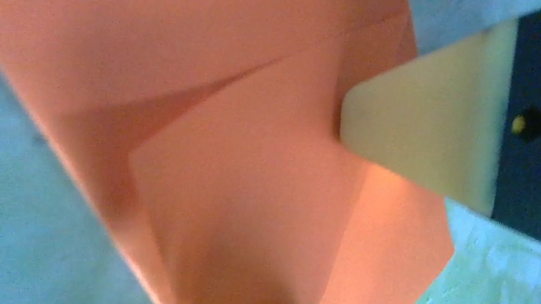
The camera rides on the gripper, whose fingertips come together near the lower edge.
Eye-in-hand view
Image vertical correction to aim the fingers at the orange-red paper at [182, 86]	up
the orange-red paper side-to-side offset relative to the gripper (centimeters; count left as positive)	2
